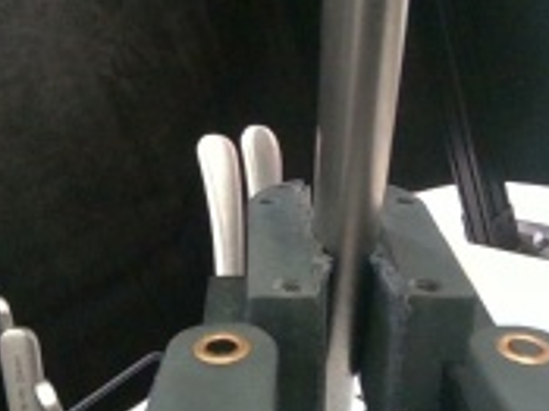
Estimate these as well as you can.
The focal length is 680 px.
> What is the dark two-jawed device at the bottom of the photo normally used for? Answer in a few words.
Gripping and holding objects
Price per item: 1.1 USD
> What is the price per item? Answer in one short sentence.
The price per item is 1.1 USD.
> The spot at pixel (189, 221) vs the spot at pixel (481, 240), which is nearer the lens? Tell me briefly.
The spot at pixel (189, 221) is closest.
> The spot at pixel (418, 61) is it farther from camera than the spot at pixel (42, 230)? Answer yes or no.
yes
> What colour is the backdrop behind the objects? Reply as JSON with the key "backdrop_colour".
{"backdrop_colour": "black"}
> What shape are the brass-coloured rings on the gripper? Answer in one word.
Round
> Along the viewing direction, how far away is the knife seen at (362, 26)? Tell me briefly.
It's 7.6 centimeters away.
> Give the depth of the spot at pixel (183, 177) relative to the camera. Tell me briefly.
Maybe 124.1 centimeters.
